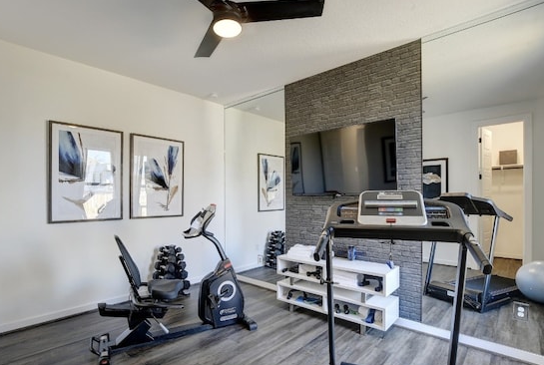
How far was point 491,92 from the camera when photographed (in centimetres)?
264

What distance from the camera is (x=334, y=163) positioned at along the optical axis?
3.38 meters

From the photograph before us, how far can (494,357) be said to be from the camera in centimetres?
237

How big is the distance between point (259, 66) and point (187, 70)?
2.90 feet

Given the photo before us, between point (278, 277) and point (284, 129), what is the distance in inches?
85.6

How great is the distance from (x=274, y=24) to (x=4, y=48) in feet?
8.84

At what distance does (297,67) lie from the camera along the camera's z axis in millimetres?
3512

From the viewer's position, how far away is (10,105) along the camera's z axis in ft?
9.09

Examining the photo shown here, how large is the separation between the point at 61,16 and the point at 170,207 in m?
2.42

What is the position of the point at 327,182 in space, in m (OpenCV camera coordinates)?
(0.66, 0.00, 3.43)

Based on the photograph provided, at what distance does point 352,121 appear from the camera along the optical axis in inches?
132

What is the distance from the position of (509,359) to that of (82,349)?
11.7ft

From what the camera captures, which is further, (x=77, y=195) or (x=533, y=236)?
(x=77, y=195)

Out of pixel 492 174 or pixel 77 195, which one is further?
pixel 77 195

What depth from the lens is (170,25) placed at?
2.57 m

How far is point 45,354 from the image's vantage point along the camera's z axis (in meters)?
2.27

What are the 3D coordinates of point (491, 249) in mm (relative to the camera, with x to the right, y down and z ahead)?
(1895, 590, 2551)

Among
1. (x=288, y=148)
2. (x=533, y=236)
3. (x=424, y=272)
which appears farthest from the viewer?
(x=288, y=148)

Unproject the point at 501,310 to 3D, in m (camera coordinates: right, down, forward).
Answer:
(2.13, 1.20, 2.72)

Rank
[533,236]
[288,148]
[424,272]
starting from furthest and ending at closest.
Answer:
1. [288,148]
2. [424,272]
3. [533,236]

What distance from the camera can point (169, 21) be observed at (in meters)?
2.52

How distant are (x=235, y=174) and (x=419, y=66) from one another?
2.92 meters

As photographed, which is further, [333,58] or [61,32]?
[333,58]
